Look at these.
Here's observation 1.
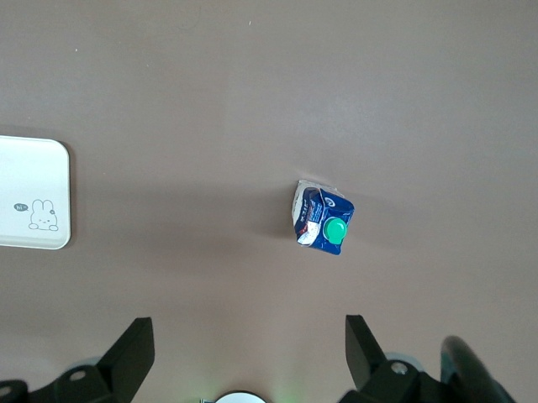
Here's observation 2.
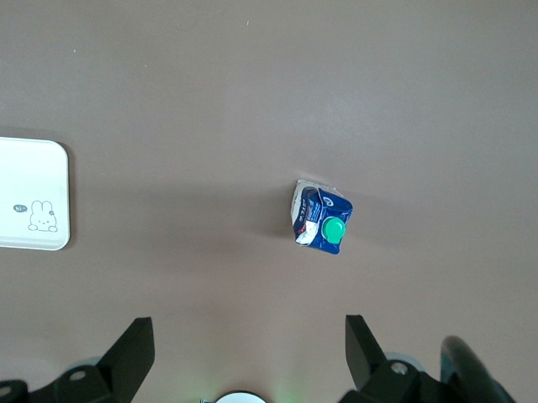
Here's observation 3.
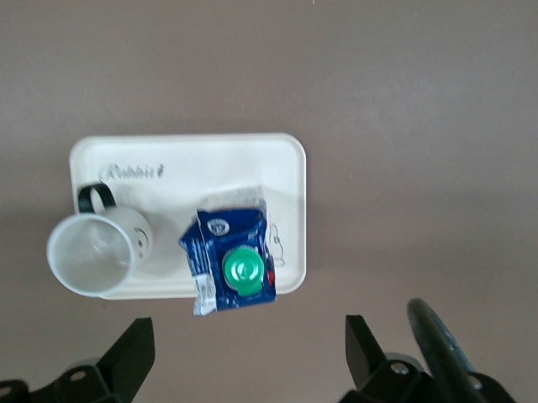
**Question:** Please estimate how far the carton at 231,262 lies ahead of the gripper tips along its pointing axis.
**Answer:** 9.0 centimeters.

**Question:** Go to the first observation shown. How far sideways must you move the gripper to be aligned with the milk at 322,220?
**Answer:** 8.3 centimeters right.

